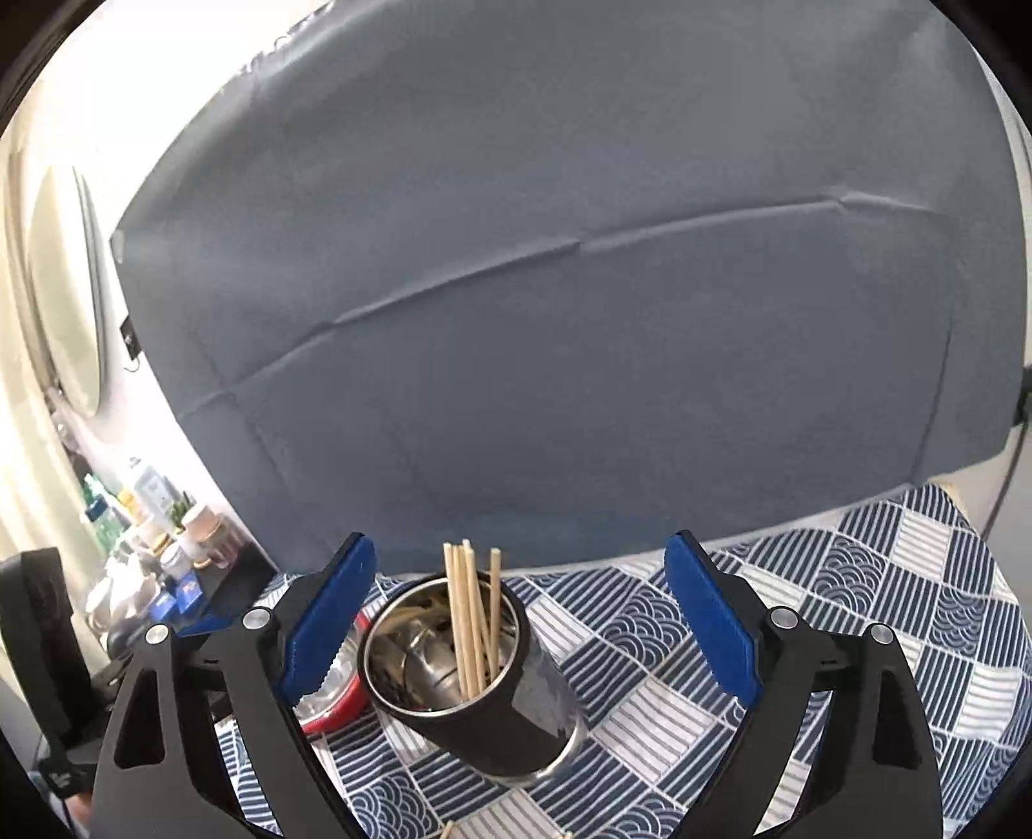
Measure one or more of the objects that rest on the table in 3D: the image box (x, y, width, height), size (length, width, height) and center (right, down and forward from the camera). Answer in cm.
- black cylindrical container: [358, 575, 229, 210], [10.9, 9.7, 16.1], [-2.0, 19.7, 22.7] cm

